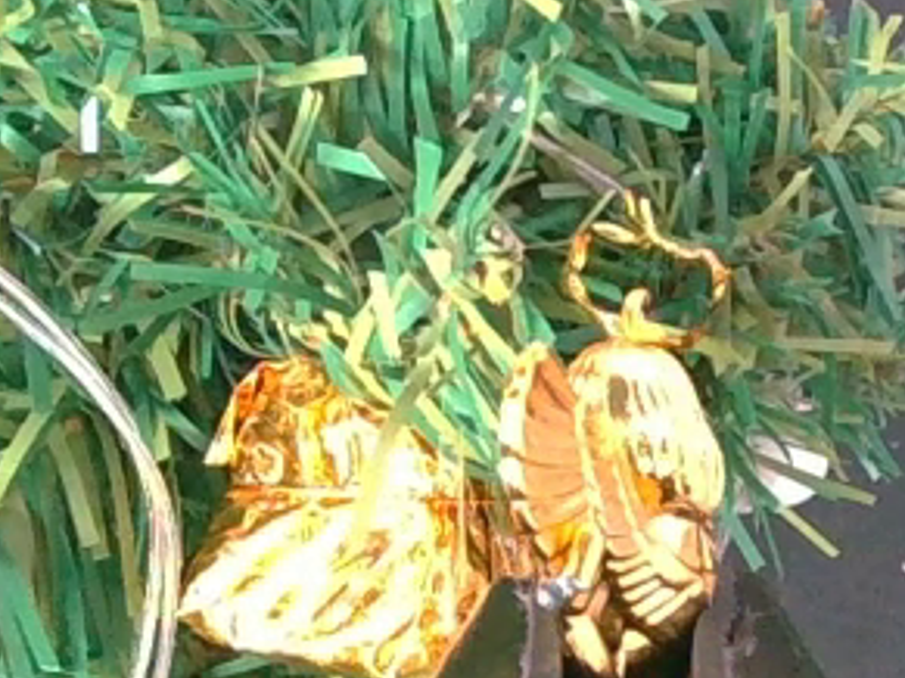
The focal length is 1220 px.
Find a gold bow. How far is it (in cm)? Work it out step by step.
Position in the image: (321, 539)
Opposite edges: (323, 671), (374, 408)
Size in the image = √((374 − 323)² + (671 − 408)²) = 268 px
Actual size ≈ 2.8 cm
Distance from the camera = focal length × actual size / size in the image = 1220 × 2.8 / 268 = 12.7 cm
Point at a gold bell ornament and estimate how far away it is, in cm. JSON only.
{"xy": [635, 480], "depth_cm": 8.7}
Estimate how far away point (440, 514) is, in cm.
12.6
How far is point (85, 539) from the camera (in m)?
0.13
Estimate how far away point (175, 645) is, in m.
0.13
